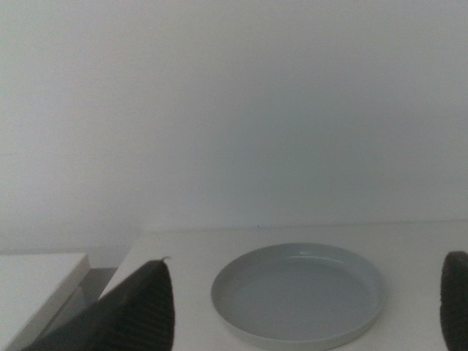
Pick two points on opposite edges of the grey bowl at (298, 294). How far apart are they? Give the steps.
Real span ≈ 18.1 cm
Edge pixels: (212, 296), (386, 296)
Span in the image = 386 - 212 = 174 px
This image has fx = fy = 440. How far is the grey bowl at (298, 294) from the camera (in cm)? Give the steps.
Distance = focal length × real span / span in the image = 440 × 18.1 / 174 = 45.8 cm
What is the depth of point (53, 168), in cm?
61.3
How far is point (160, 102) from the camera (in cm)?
58.8
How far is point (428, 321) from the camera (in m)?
0.433
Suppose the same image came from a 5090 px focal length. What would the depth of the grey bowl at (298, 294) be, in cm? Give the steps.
Distance = focal length × real span / span in the image = 5090 × 18.1 / 174 = 529.5 cm
